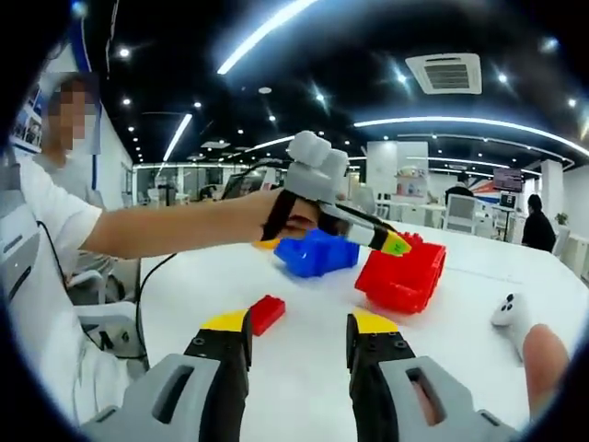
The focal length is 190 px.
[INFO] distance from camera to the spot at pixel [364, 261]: 44 centimetres.
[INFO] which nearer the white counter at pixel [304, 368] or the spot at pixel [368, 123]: The white counter at pixel [304, 368].
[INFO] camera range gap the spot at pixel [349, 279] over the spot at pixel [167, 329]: 18 centimetres.
